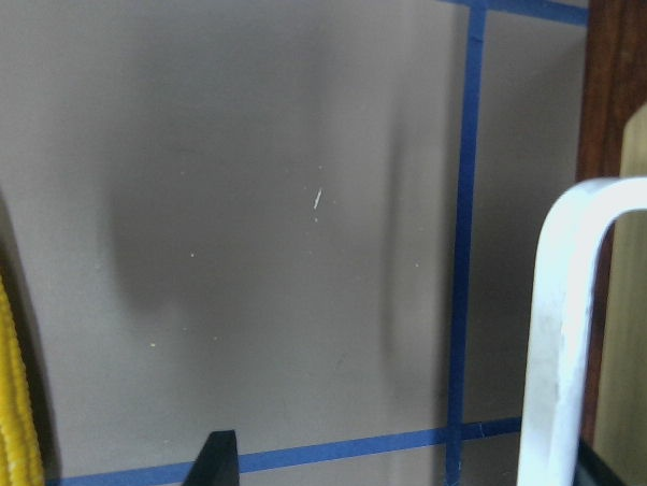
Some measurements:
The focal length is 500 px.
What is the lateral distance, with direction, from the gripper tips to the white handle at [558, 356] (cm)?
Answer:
right: 4.6
